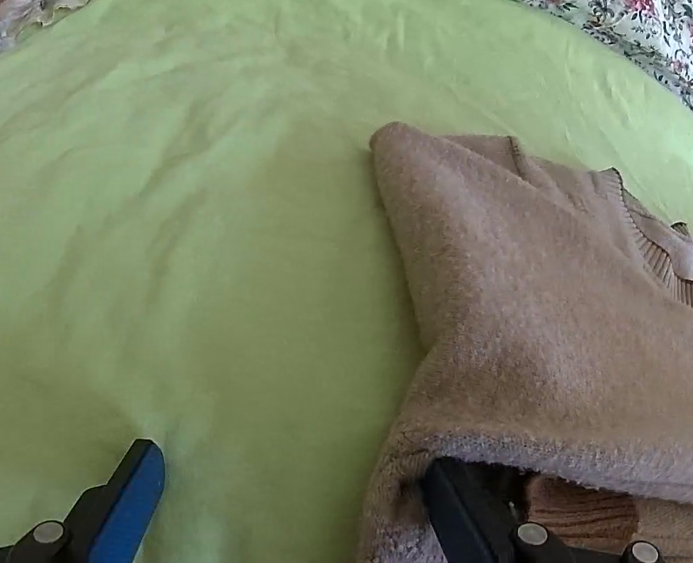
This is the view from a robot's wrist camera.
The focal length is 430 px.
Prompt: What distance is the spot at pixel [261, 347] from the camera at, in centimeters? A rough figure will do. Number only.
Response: 13

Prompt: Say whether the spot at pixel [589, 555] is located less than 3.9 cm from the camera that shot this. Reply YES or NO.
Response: NO

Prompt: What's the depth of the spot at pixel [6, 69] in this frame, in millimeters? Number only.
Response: 207

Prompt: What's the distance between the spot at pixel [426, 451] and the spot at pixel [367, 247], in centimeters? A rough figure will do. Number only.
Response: 9

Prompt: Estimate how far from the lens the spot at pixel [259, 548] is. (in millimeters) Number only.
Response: 96

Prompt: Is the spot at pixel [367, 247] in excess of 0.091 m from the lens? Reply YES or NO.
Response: YES

